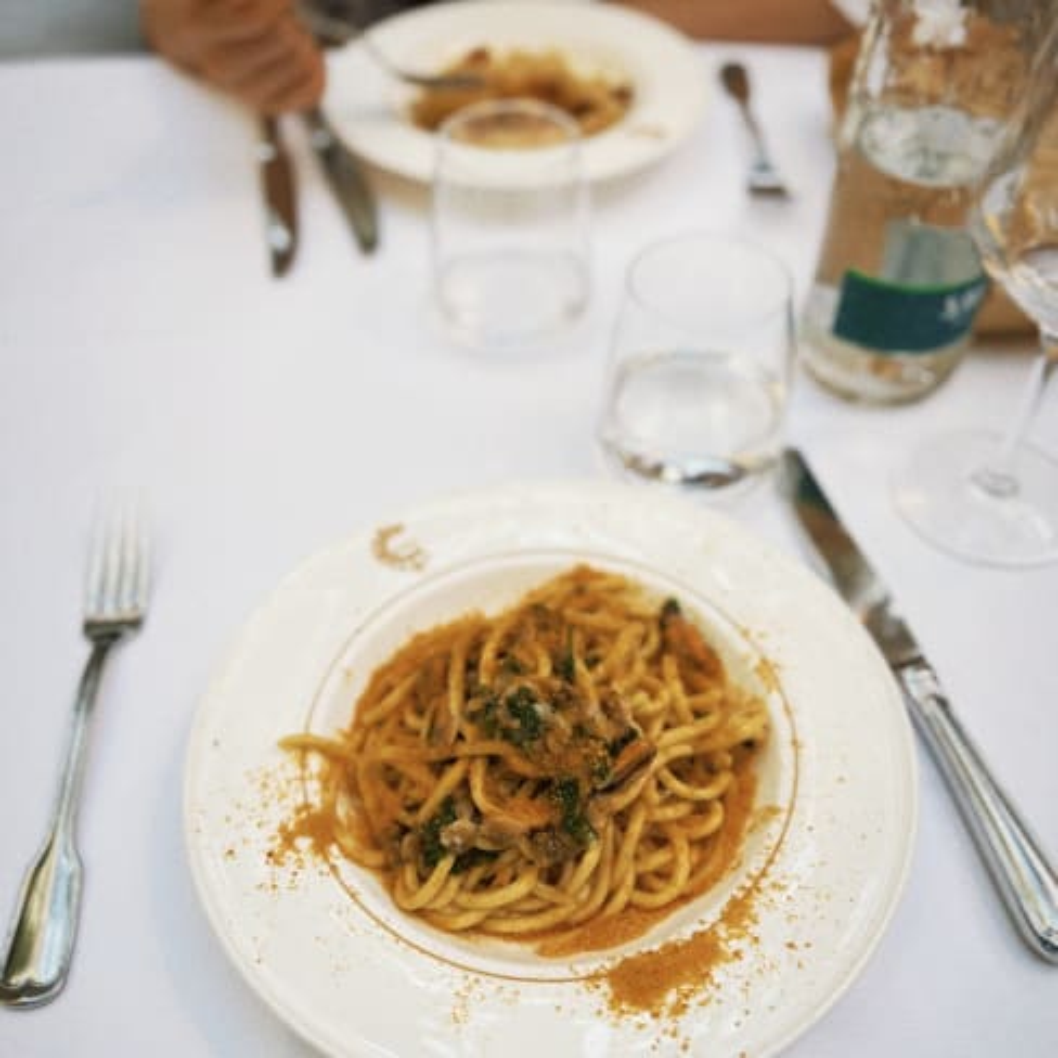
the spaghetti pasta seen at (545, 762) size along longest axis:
7.1 inches.
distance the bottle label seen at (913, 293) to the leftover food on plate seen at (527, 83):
12.6 inches.
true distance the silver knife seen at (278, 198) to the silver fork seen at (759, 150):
10.5 inches.
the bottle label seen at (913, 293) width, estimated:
2.9 inches.
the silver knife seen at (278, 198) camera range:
35.4 inches.
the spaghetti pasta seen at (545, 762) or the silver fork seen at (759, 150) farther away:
The silver fork.
